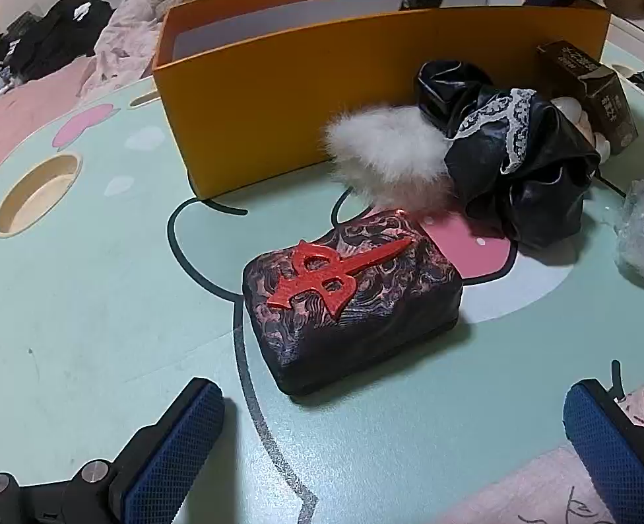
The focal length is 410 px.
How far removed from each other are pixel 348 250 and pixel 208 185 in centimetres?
9.0

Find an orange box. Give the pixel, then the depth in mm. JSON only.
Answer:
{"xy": [288, 102], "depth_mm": 165}

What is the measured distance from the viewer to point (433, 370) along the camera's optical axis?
0.399ft

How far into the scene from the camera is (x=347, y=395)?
120mm

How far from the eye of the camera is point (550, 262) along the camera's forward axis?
14.3 centimetres

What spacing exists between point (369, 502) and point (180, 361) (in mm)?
78

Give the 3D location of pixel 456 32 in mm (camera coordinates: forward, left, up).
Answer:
(160, -58, 108)

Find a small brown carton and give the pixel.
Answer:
(592, 96)

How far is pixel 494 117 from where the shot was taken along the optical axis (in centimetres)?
13.5

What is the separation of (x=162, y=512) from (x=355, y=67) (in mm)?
172

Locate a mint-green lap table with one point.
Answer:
[64,313]

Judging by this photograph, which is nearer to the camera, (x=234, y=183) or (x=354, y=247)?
(x=354, y=247)

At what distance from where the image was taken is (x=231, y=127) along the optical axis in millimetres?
164

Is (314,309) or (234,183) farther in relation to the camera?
(234,183)

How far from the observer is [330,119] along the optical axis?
178 millimetres

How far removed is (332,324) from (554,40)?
0.201 metres

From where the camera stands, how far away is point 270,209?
180 millimetres

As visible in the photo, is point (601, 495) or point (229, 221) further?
point (229, 221)

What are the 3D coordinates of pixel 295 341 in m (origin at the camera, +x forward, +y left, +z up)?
(0.109, 0.007, -0.021)

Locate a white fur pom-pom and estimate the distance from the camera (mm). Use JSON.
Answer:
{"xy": [381, 152], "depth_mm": 162}

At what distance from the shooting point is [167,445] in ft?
0.275

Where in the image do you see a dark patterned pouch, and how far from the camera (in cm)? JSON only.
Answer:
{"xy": [354, 301], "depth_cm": 11.4}
